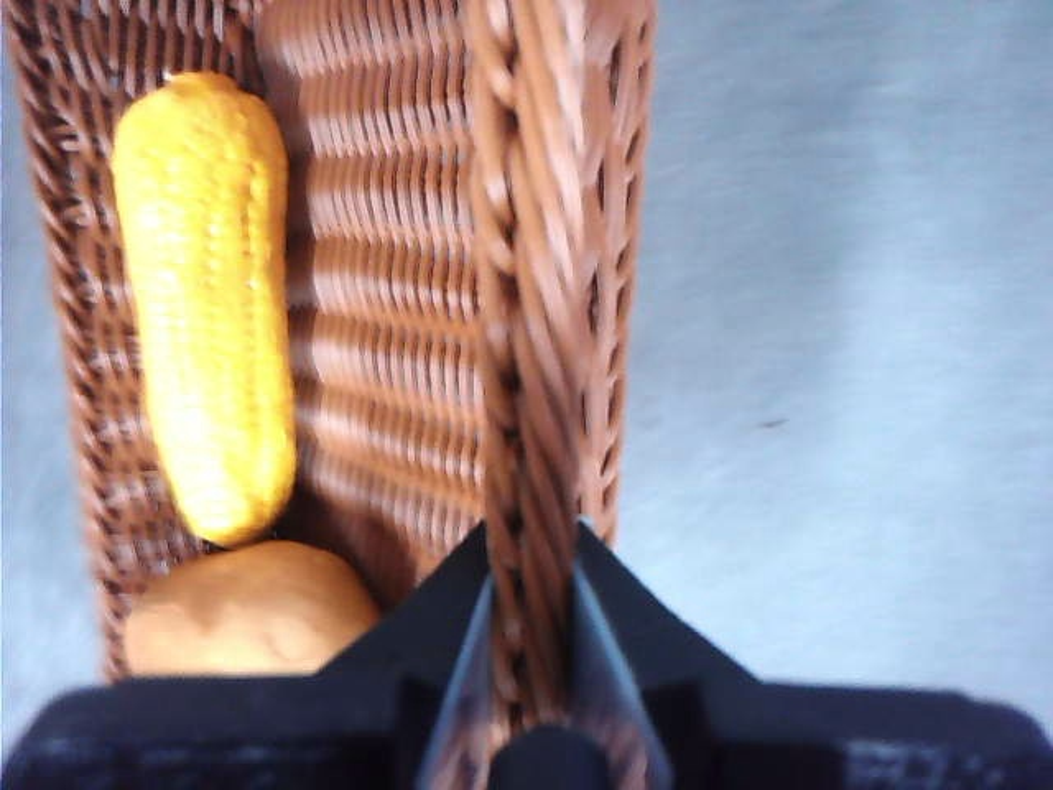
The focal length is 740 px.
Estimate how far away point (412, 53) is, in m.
0.180
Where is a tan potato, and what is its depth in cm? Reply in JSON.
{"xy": [272, 608], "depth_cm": 19.7}
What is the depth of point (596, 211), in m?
0.110
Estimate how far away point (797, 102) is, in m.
0.313
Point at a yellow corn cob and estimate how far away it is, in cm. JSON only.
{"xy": [199, 155], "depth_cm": 20.0}
